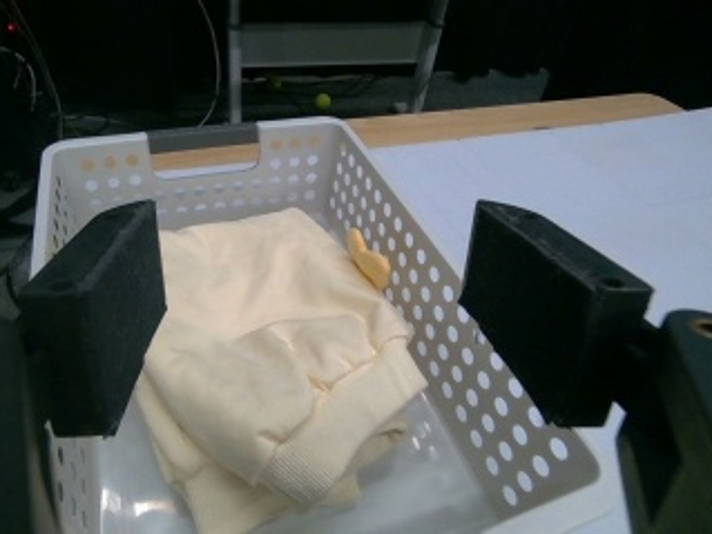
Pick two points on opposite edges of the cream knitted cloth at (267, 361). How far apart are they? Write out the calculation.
Real span ≈ 14.1 cm
Endpoints: (141, 401), (403, 320)
Apparent span = √((403 - 141)² + (401 - 320)²) = 274 px
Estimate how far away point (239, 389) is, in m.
0.218
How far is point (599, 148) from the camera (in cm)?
53.1
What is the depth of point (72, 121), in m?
1.753
